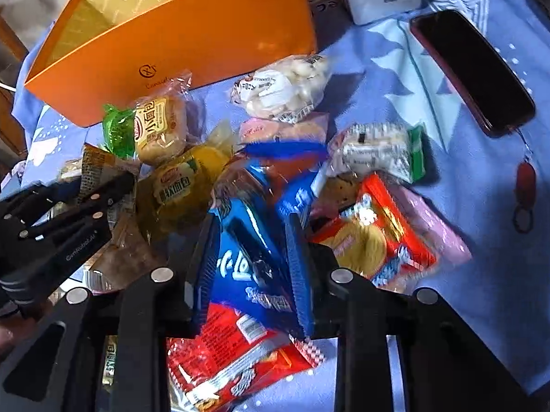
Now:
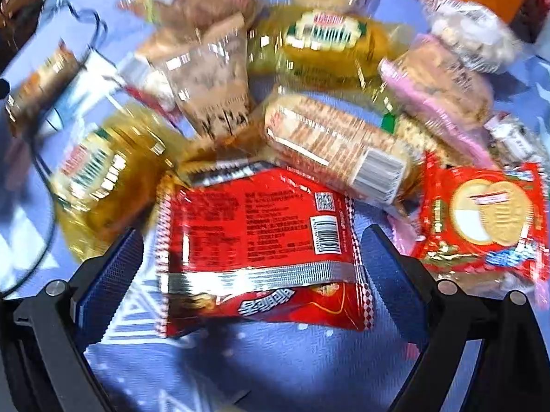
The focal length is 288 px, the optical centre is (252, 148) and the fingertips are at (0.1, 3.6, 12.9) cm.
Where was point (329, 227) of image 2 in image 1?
[250, 321]
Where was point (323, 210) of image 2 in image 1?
[240, 313]
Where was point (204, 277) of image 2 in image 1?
[203, 386]
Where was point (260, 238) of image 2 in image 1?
[217, 350]
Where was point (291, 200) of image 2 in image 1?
[220, 317]
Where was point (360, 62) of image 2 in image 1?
[207, 184]
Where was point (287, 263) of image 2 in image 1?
[238, 356]
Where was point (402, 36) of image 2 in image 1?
[230, 136]
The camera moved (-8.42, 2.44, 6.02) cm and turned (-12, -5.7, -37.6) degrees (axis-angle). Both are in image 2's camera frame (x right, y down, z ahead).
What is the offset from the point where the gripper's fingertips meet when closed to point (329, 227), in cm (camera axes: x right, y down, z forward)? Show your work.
Same point in image 1: (250, 321)
Lens distortion: too large to triangulate
Estimated depth ≈ 13.6 cm
Right of the camera ≈ 3.8 cm
Down from the camera ≈ 4.0 cm
Offset = (right, down, depth) − fingertips = (3.8, 4.0, 13.6) − (0.1, 3.6, 12.9) = (3.7, 0.4, 0.7) cm
Is that point where the fingertips would close? maybe
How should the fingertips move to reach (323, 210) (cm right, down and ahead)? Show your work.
Same point in image 1: (240, 313)
Lens distortion: too large to triangulate
Estimated depth ≈ 14.2 cm
Right of the camera ≈ 3.6 cm
Down from the camera ≈ 3.2 cm
Offset = (right, down, depth) − fingertips = (3.6, 3.2, 14.2) − (0.1, 3.6, 12.9) = (3.5, -0.4, 1.3) cm
Is that point where the fingertips would close? maybe
